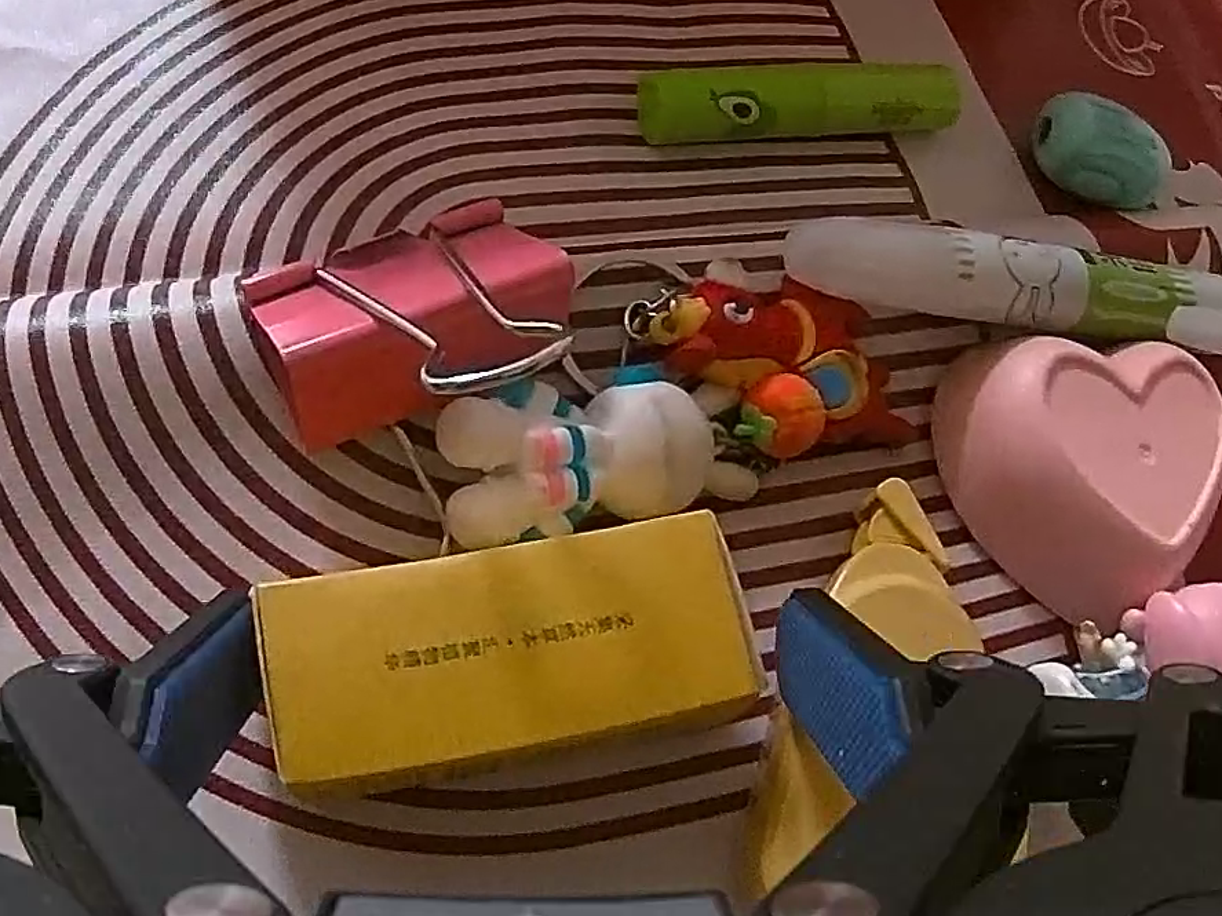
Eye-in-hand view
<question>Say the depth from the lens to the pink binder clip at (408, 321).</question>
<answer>162 mm</answer>
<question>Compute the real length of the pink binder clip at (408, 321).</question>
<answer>51 mm</answer>
